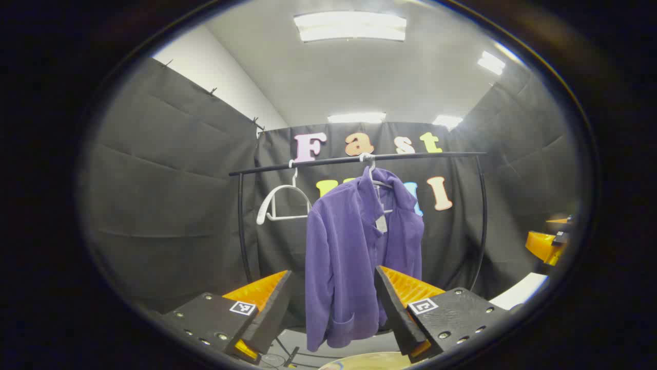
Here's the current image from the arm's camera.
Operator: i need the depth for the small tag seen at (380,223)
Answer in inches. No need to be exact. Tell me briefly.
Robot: It's 16 inches away.
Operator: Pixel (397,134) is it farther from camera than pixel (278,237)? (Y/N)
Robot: Y
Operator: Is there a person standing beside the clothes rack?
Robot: No, there is no person beside the rack.
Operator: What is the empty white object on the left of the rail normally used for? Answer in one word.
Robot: Hanging
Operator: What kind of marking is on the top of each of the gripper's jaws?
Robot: Each jaw has a small square black-and-white marker on it.
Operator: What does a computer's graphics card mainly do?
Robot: Renders images for display
